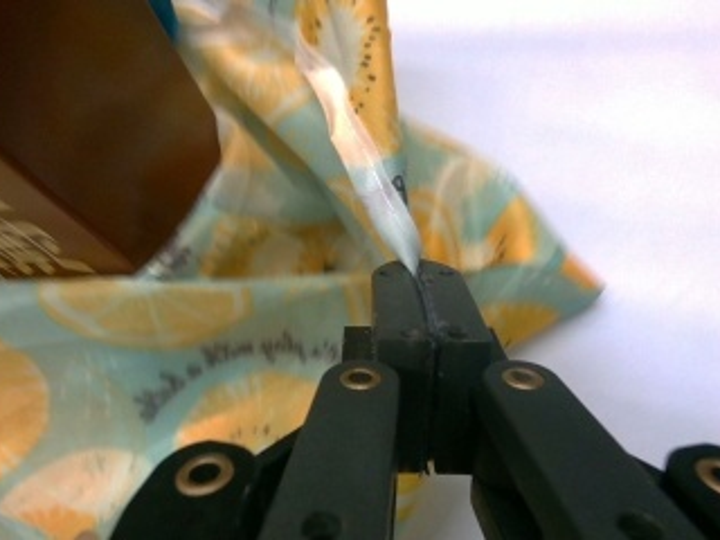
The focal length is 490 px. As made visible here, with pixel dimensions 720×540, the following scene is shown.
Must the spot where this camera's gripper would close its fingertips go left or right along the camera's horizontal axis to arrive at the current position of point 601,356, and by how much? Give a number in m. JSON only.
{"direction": "right", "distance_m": 0.056}

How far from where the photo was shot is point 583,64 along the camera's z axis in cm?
19.9

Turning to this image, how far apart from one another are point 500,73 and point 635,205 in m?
0.086

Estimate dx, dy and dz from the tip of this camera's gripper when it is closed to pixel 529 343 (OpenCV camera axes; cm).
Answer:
(3.4, 1.1, 1.8)

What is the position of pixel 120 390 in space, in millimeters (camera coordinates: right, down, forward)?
(-59, 30, 121)

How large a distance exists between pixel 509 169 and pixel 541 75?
55mm

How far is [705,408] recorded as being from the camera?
12.0 centimetres

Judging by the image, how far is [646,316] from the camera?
0.447 ft

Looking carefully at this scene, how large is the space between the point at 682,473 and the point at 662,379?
0.266 feet

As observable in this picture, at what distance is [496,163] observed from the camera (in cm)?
18.0

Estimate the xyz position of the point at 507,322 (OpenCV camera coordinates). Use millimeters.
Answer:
(36, 13, 119)

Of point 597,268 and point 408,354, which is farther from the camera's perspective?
point 597,268

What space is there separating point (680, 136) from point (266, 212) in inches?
5.75

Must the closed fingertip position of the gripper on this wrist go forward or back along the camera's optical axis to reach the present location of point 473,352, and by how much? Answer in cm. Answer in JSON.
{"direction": "back", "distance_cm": 3.6}

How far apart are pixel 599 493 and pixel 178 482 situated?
4.7 centimetres

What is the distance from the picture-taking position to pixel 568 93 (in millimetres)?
192

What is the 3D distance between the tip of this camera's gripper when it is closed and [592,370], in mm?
59

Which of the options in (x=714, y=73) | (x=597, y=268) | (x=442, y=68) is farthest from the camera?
(x=442, y=68)

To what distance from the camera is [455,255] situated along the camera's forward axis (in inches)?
5.37

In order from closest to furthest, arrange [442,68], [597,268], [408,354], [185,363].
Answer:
[408,354] < [185,363] < [597,268] < [442,68]

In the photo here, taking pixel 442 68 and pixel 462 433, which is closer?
pixel 462 433

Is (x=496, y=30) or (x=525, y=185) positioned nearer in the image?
(x=525, y=185)

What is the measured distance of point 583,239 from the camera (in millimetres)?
154

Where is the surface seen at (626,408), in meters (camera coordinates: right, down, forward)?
(0.069, 0.036, 0.124)

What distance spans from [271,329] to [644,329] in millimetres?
102

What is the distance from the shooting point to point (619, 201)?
15.9cm

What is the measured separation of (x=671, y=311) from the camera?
0.445 ft
